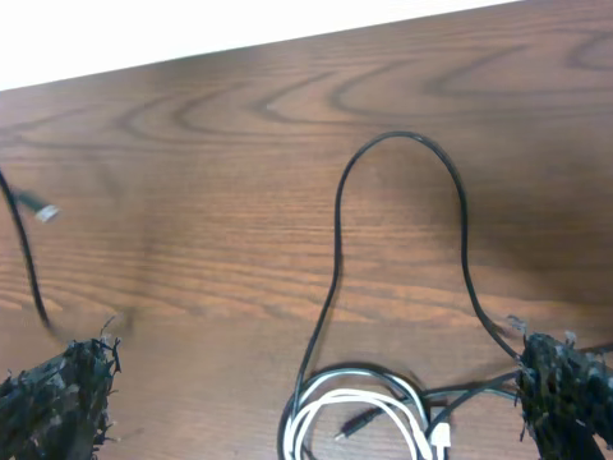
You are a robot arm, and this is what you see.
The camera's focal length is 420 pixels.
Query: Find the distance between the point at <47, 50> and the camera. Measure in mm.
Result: About 575 millimeters
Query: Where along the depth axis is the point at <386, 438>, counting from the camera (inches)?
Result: About 12.8 inches
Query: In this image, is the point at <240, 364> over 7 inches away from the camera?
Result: Yes
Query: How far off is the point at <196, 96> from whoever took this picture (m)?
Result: About 0.528 meters
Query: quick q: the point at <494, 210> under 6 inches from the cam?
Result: No
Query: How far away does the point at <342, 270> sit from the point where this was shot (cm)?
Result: About 38.6 centimeters
